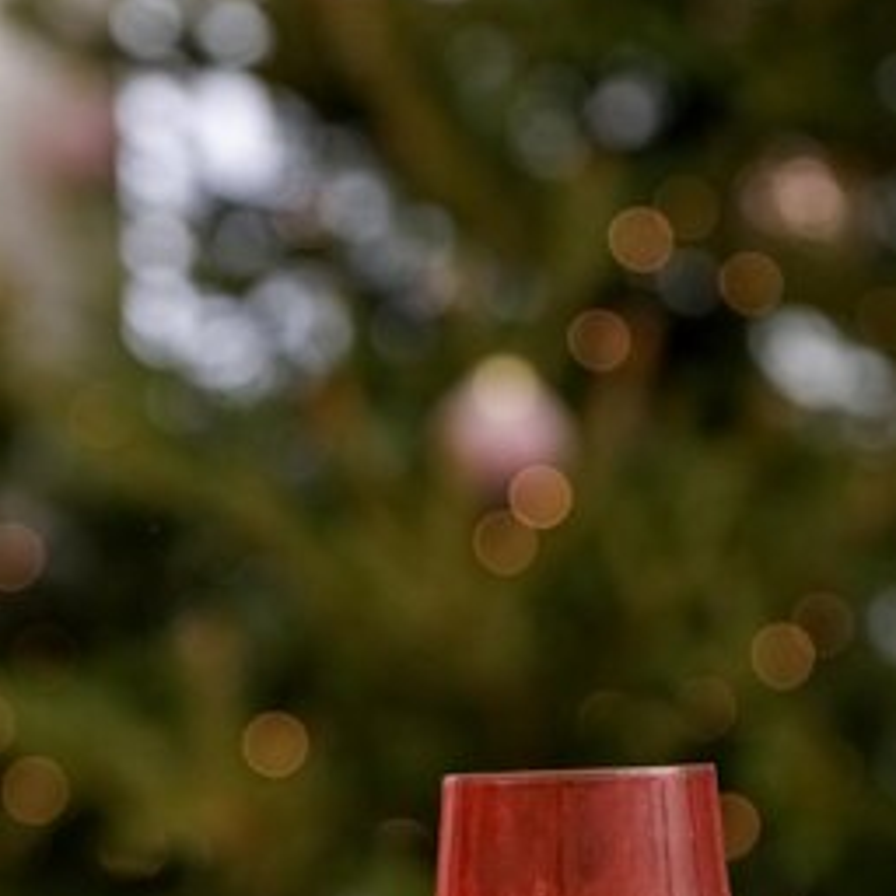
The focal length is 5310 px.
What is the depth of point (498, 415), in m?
3.53
